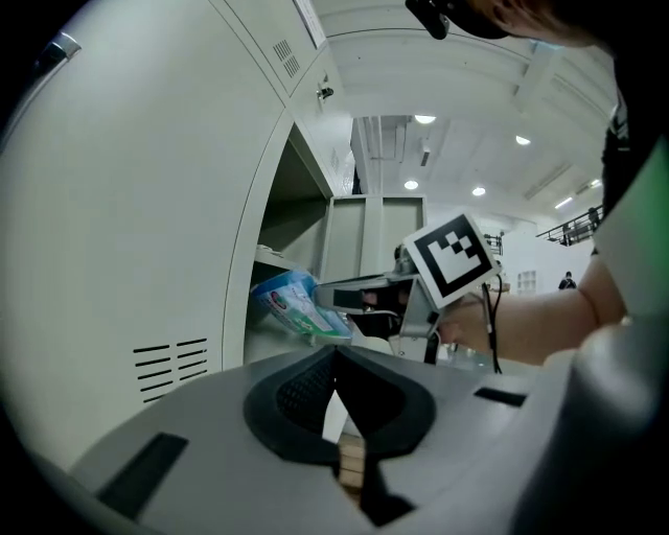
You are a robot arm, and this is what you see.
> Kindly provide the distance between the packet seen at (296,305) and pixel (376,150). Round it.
551 centimeters
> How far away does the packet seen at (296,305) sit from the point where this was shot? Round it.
21 centimeters
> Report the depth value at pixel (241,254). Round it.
16 centimeters
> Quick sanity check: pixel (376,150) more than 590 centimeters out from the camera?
No
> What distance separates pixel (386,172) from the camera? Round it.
509 centimeters
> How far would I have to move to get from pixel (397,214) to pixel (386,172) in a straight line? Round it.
603 centimeters
